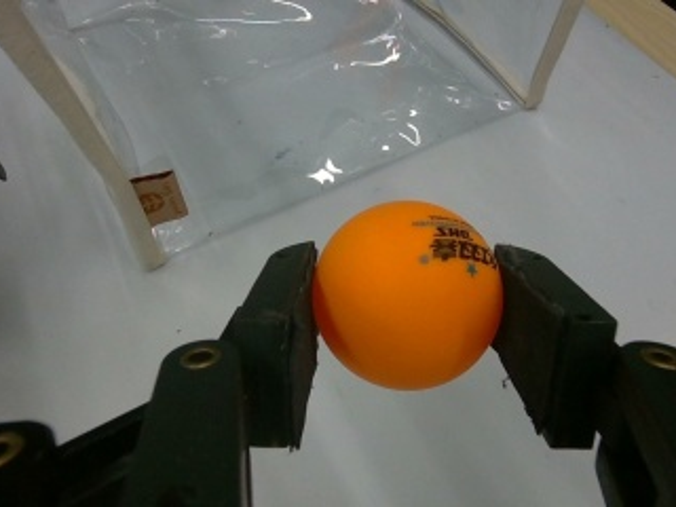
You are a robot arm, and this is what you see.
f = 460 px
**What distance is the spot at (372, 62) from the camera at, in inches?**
12.0 in

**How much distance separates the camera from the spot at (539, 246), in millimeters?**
236 mm

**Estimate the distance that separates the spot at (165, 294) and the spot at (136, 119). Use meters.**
0.122 m

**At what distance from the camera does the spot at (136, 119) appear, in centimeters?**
28.3 cm

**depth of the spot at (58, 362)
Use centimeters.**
21.1 cm

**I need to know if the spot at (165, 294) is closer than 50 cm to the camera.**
yes

